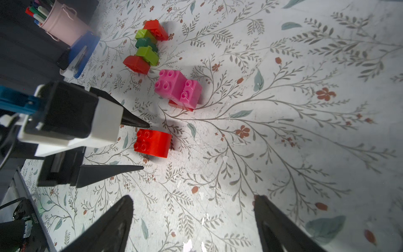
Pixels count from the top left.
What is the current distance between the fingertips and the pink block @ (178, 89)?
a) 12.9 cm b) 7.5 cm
a

